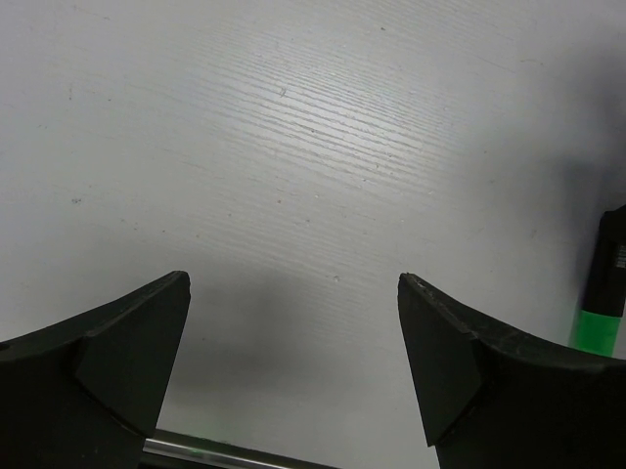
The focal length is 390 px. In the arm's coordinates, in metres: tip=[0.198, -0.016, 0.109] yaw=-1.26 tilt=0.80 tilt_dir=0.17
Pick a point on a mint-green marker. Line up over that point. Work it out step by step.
Mint-green marker: at (604, 292)
Where the gripper would land: (276, 249)
Offset right in the image ≈ 0.228 m
Offset up in the image ≈ -0.032 m
Image right, in the arm's axes = (cos(yaw), sin(yaw)) = (cos(-1.26), sin(-1.26)) = (0.306, -0.952)
Image up, in the arm's axes = (-sin(yaw), cos(yaw)) = (0.952, 0.306)
Move = offset right × image right + offset up × image up = 0.228 × (0.306, -0.952) + (-0.032) × (0.952, 0.306) = (0.039, -0.227) m
New position = tip + move = (0.198, -0.016) + (0.039, -0.227) = (0.237, -0.243) m
Distance to move = √(0.039² + (-0.227)²) = 0.230 m
Lined up before moving (within 0.02 m)? 0.230 ≥ 0.02, so no
